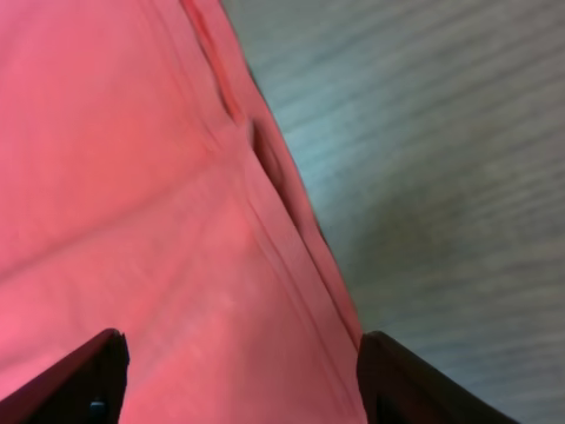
For this image, determine the depth of the point at x=214, y=74.
1: 85 mm
2: 185 mm
2: 185 mm

Roughly how far is the point at x=240, y=206 from the point at x=28, y=386 in the actual scene?
1: 134 mm
2: 64 mm
1: 134 mm

What is the depth value of the point at x=389, y=312?
1: 125 mm
2: 59 mm
3: 183 mm
4: 86 mm
3: 183 mm

Say the depth of the point at x=42, y=20.
1: 302 mm
2: 195 mm
2: 195 mm

